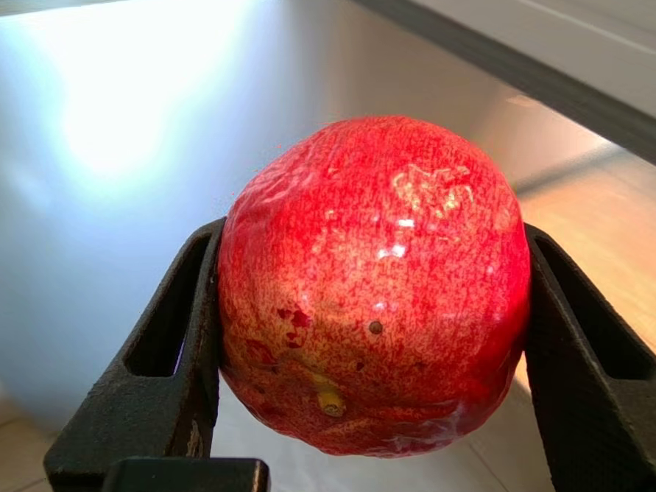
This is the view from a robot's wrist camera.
Measured in 3D, the distance from the point at <56, 367> to the point at <299, 36> is 70.7 centimetres.
Seen from the camera, the point at <56, 367> lies further off than the point at <63, 34> by about 31.1 centimetres.
Seen from the camera, of the point at <645, 305> and the point at <369, 473> the further one is the point at <645, 305>.
The Euclidean distance from the point at <520, 415> to the point at <369, 473> measures 36.2 centimetres.
The point at <645, 305> and the point at <63, 34> are 144.8 centimetres apart.
The distance from the camera to the point at <640, 290> comes out to 133.1 centimetres.
The depth of the point at <520, 415> is 103.9 centimetres.
The distance from the camera to the point at <299, 36> comes out to 71.0 centimetres.
